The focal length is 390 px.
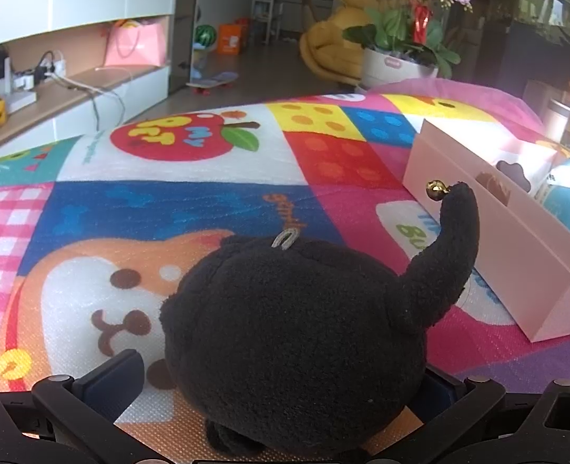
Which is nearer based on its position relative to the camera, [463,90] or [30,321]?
[30,321]

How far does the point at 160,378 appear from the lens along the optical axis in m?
0.146

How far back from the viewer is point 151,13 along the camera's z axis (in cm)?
175.9

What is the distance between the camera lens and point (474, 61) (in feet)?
7.448

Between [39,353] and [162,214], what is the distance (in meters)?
0.127

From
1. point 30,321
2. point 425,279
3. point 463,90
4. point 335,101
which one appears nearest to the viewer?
point 425,279

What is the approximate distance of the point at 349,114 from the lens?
0.466 m

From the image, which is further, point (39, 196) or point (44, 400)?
point (39, 196)

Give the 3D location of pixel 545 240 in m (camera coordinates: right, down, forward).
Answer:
(0.148, 0.002, 0.189)

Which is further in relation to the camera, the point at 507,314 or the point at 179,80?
the point at 179,80

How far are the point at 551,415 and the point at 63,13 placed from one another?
1.584m

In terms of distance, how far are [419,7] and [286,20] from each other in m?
4.430

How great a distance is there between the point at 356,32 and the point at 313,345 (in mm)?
1304

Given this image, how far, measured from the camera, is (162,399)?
138mm

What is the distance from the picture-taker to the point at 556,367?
0.584ft

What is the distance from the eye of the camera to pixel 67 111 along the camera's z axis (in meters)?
1.282

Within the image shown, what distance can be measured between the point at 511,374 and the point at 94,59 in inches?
86.78

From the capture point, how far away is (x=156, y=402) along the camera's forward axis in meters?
0.136

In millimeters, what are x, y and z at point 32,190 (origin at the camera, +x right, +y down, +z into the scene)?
(-182, -33, 243)

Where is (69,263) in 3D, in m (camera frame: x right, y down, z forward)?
(-0.117, 0.016, 0.192)

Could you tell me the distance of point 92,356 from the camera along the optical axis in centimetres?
14.8

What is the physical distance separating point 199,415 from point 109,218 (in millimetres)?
148

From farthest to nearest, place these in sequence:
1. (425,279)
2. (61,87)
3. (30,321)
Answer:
(61,87)
(30,321)
(425,279)
